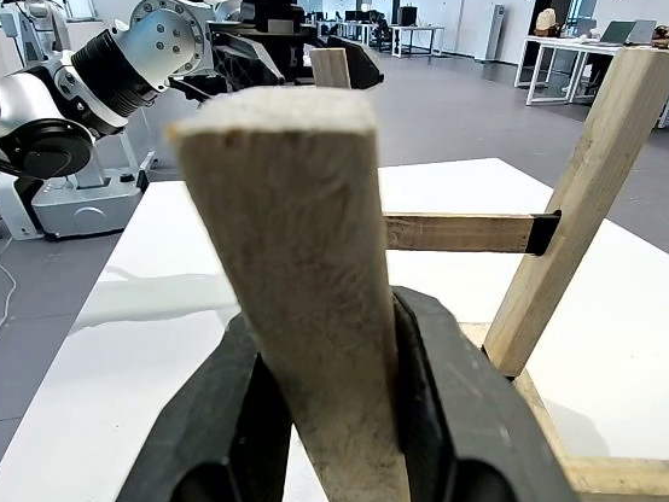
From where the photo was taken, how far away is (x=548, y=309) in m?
0.213

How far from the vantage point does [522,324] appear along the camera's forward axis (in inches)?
8.69

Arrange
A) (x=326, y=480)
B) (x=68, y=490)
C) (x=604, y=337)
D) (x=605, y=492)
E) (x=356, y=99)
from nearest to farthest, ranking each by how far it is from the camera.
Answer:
(x=356, y=99) < (x=326, y=480) < (x=605, y=492) < (x=68, y=490) < (x=604, y=337)

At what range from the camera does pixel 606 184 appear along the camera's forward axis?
169 mm

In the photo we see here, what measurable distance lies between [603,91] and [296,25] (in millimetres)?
216

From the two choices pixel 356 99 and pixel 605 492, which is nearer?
pixel 356 99

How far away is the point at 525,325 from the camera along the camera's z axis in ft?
0.725

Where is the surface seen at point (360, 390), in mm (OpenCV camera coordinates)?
(5, 26, 66)

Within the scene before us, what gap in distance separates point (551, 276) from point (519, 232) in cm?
3.5

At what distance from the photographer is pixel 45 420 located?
0.938ft

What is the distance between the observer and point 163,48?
1.097ft

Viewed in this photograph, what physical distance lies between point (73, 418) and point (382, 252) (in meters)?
0.339

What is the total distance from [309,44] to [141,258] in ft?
1.132

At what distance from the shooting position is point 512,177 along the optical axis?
66.3cm

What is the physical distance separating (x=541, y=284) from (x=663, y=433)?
16.7 cm

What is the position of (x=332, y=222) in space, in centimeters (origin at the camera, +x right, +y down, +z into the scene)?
(0.0, -0.4, 5.3)

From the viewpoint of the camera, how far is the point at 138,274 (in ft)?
1.493

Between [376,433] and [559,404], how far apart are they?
26.7cm

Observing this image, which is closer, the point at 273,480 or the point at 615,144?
the point at 273,480

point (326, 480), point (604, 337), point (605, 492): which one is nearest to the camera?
point (326, 480)

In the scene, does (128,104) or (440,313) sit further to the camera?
(128,104)

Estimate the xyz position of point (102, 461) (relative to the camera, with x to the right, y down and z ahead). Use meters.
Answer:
(-0.163, 0.148, 0.254)

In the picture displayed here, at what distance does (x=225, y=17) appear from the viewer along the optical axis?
328 mm
